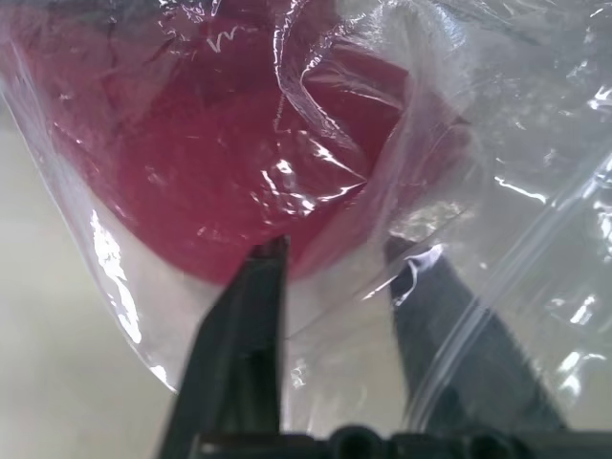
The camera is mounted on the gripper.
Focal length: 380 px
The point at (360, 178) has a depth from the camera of 13 centimetres.
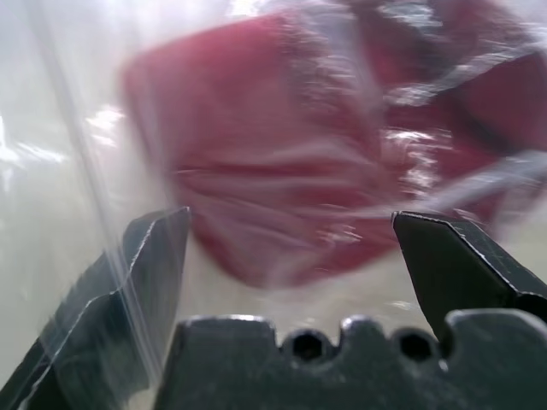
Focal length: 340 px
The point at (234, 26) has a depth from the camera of 15 centimetres.
